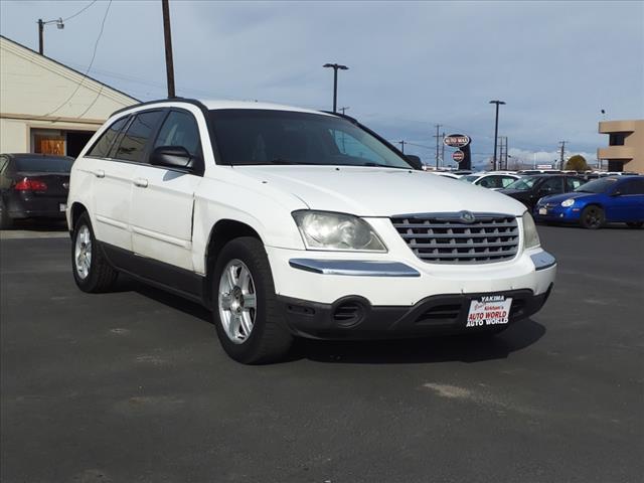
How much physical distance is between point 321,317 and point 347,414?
545mm

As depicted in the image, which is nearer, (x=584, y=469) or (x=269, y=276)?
(x=584, y=469)

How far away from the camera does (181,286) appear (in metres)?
5.14

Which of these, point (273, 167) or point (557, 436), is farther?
point (273, 167)

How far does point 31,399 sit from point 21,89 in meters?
25.4

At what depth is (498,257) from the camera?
4.33 metres

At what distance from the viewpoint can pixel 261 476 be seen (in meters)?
2.97

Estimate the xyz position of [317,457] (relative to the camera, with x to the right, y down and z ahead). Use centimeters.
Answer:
(-2, 96, 315)

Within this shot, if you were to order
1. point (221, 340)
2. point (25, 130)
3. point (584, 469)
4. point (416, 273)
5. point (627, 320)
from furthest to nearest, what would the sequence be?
1. point (25, 130)
2. point (627, 320)
3. point (221, 340)
4. point (416, 273)
5. point (584, 469)

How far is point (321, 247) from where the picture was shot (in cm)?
394

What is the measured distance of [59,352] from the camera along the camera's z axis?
476 centimetres

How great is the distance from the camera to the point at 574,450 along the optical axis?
10.7 ft

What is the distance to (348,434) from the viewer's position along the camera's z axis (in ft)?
11.2

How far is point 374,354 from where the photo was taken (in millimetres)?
4715

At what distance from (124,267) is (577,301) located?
432 centimetres

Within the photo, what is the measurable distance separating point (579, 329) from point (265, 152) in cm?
289

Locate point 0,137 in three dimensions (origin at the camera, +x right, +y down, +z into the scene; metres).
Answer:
(-11.91, -3.86, 26.16)

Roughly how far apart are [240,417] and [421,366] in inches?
54.1

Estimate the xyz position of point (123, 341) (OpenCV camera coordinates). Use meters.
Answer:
(-1.43, 0.72, 5.07)

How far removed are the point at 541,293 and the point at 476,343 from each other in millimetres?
783

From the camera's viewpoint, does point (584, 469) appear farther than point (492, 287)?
No

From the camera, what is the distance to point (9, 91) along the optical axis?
1032 inches

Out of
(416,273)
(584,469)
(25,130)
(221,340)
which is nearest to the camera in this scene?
(584,469)
